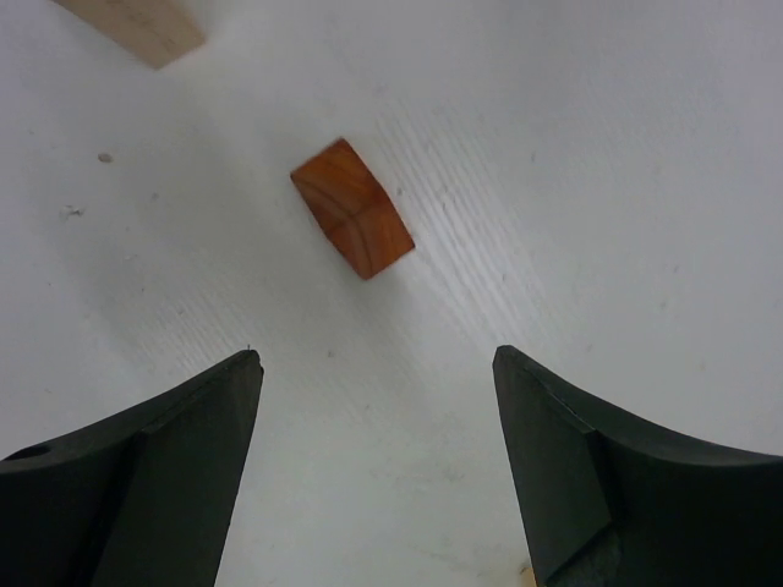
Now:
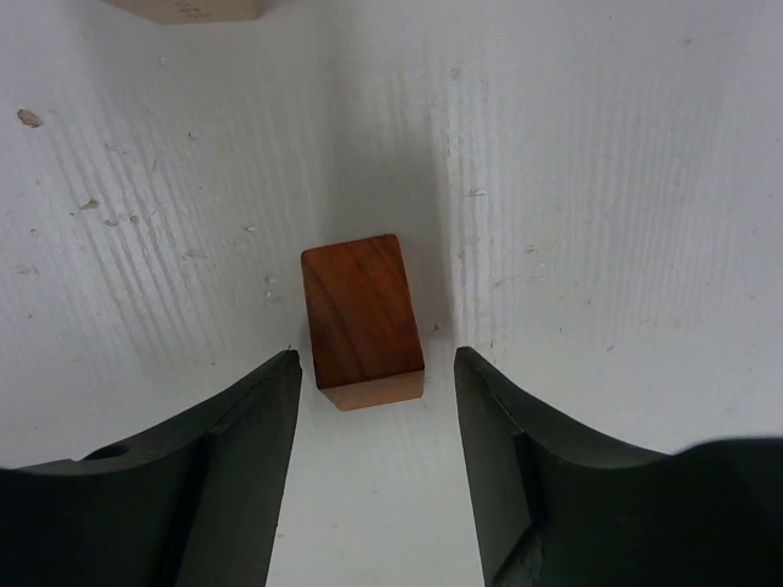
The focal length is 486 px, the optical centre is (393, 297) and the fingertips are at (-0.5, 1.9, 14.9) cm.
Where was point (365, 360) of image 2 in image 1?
[350, 207]
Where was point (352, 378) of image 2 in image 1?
[346, 219]
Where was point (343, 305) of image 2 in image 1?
[327, 188]
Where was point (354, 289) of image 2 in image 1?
[330, 177]
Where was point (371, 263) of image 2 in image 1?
[335, 158]
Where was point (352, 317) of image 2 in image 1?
[334, 189]
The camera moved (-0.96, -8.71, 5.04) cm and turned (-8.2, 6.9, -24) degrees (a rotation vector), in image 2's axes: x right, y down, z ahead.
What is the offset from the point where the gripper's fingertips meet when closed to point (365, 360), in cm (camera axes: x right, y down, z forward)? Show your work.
Match in image 1: (350, 207)
Lens distortion: small
Without the rotation = (350, 207) rotated by (8.2, -6.9, 24) degrees = (347, 110)
Parallax in y = 110 − 360 = -250 px
Pixels from centre = 110 − 297 = -187 px
Depth = (focal length × move down − pixels from centre × move ahead) / parallax = (486 × (-8.71) − (-187) × 5.04) / (-250) = (-4233.06 − (-942.48)) / (-250) = -3290.58 / (-250) = 13.2 cm
Right of the camera = (x − centre x) × depth / focal length = (365 − 393) × 13.2 / 486 = -0.8 cm
Down from the camera = (y − centre y) × depth / focal length = (360 − 297) × 13.2 / 486 = 1.7 cm
Offset = (right, down, depth) − fingertips = (-0.8, 1.7, 13.2) − (-0.5, 1.9, 14.9) = (-0.3, -0.2, -1.7) cm
Between the fingers? maybe
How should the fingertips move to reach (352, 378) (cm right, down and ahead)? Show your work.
Match in image 1: (346, 219)
Lens distortion: small
Without the rotation = (346, 219) rotated by (8.2, -6.9, 24) degrees = (338, 120)
Parallax in y = 120 − 378 = -258 px
Pixels from centre = 120 − 297 = -177 px
Depth = (focal length × move down − pixels from centre × move ahead) / parallax = (486 × (-8.71) − (-177) × 5.04) / (-258) = (-4233.06 − (-892.08)) / (-258) = -3340.98 / (-258) = 12.9 cm
Right of the camera = (x − centre x) × depth / focal length = (352 − 393) × 12.9 / 486 = -1.1 cm
Down from the camera = (y − centre y) × depth / focal length = (378 − 297) × 12.9 / 486 = 2.2 cm
Offset = (right, down, depth) − fingertips = (-1.1, 2.2, 12.9) − (-0.5, 1.9, 14.9) = (-0.6, 0.3, -2.0) cm
Between the fingers? maybe
